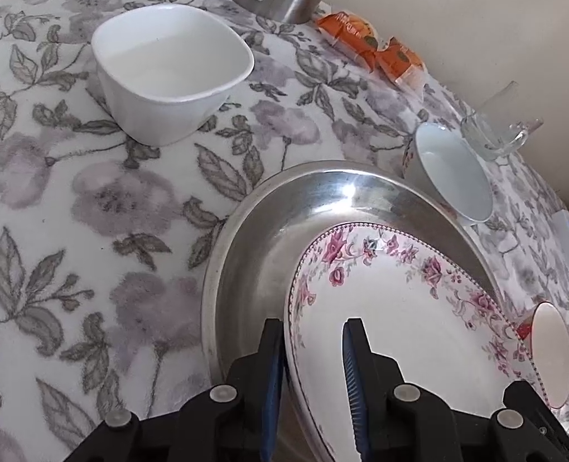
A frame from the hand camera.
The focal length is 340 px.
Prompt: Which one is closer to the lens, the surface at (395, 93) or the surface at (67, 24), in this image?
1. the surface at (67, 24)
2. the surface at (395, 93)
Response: 1.

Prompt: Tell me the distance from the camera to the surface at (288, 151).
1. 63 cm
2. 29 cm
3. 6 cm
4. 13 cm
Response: 2.

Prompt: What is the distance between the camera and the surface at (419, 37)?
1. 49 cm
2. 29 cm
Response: 1.

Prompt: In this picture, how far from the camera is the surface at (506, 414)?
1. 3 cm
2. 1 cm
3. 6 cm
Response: 3.

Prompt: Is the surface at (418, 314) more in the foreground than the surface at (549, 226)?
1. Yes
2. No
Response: 1.

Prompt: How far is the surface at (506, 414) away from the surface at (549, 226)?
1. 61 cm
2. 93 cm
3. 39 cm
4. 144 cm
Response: 1.

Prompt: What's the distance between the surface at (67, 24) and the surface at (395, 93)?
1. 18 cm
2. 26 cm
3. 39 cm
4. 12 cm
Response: 3.

